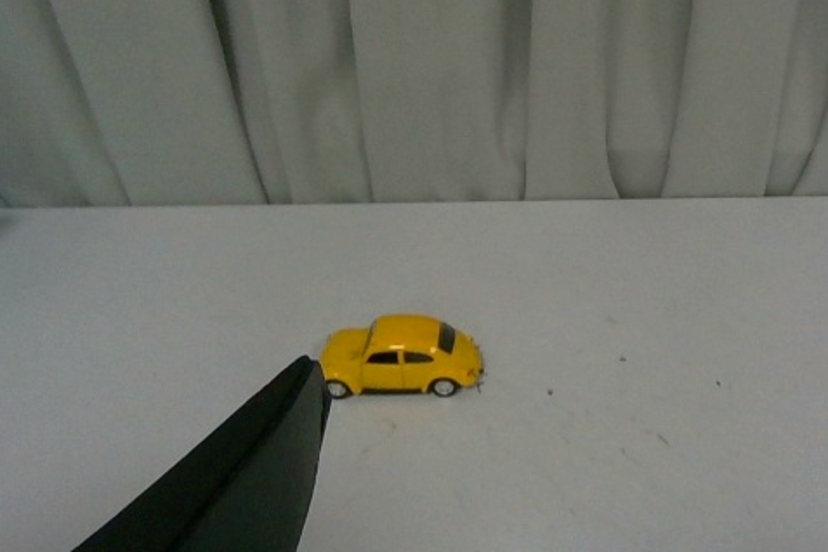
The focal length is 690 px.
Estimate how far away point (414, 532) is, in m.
0.357
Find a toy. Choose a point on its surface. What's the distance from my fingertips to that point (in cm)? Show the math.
Where the fingertips would meet: at (572, 361), depth ~ 10.0 cm
Toy: at (410, 353), depth ~ 40.4 cm
Forward = object depth - fingertip depth = 40.4 - 10.0 = 30.4 cm
Right of the fingertips ~ -7.1 cm
Down from the fingertips ~ 6.3 cm
Straight-line distance = sqrt(forward**2 + right**2 + down**2) = sqrt(30.4**2 + (-7.1)**2 + 6.3**2) = 31.8 cm
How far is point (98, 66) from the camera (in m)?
0.549
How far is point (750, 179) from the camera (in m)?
0.615
